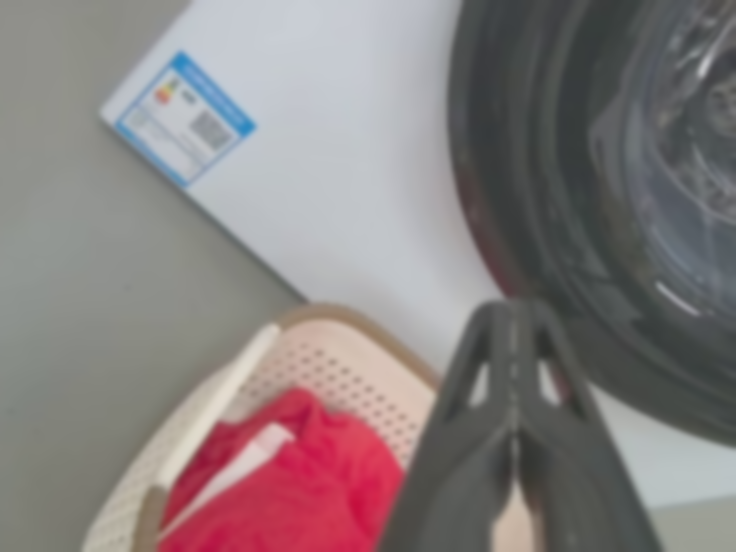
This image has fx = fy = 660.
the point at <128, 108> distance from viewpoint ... 21.0 inches
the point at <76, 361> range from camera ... 20.0 inches
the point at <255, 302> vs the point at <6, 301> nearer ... the point at <6, 301>
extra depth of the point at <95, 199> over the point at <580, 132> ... 7.5 inches
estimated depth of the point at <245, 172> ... 20.7 inches
